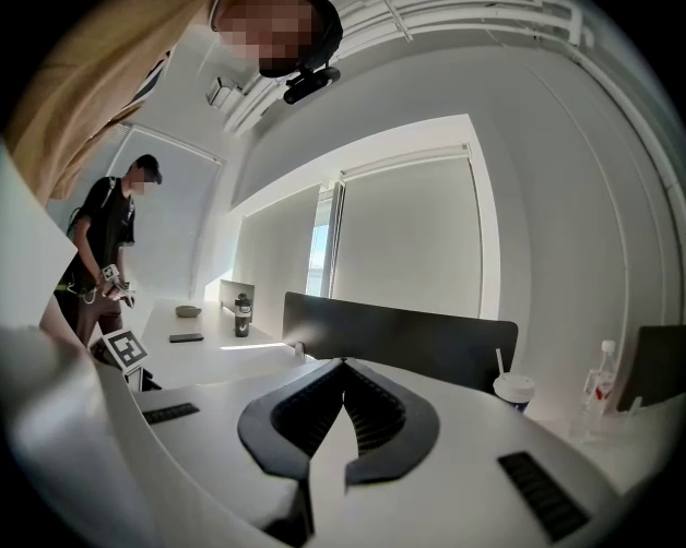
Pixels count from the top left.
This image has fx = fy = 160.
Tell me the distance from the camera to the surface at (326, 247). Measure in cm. About 98.2 centimeters.
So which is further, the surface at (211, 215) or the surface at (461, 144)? The surface at (211, 215).
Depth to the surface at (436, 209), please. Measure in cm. About 65.1 centimeters.
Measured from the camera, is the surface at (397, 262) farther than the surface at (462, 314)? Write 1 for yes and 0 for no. 1
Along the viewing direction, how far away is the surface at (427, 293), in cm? About 64.1 centimeters.
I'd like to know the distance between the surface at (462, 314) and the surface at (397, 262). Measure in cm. About 35.4 centimeters.
